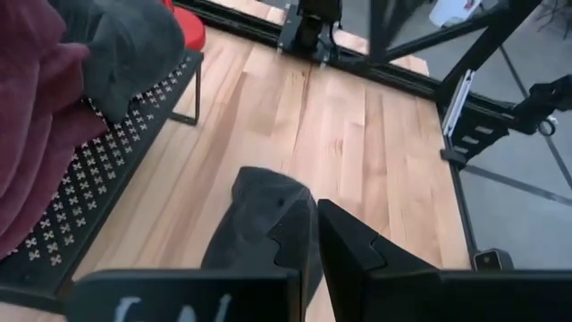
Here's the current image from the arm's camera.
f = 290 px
<question>What distance is there between point [239, 142] and point [51, 296]?
[a] 0.336 metres [b] 0.562 metres [c] 0.201 metres</question>
<answer>a</answer>
<question>Give an estimate of the distance between point [286, 63] and point [59, 164].
[a] 0.514 metres [b] 0.238 metres [c] 0.110 metres</question>
<answer>a</answer>
<question>Report the depth difference of point [239, 142] with respect to point [51, 296].
[a] 0.295 metres [b] 0.452 metres</question>
<answer>a</answer>
<question>How far is point [158, 196] located from point [358, 80]?
[a] 0.249 metres [b] 0.522 metres</question>
<answer>b</answer>
<question>Which one is farther, camera-wise: point [286, 63] or point [146, 64]?
[a] point [146, 64] [b] point [286, 63]</question>
<answer>b</answer>
<question>How far is point [358, 80] from me, looking through this camera?
[a] 0.703 metres [b] 0.403 metres</question>
<answer>a</answer>
<question>In this picture, how far from the camera is point [158, 196]?
[a] 0.105 metres [b] 0.053 metres [c] 0.414 metres [d] 0.209 metres</question>
<answer>c</answer>
<question>Tell me the distance between the camera and point [59, 164].
[a] 0.822 metres [b] 0.254 metres [c] 0.141 metres [d] 0.457 metres</question>
<answer>b</answer>
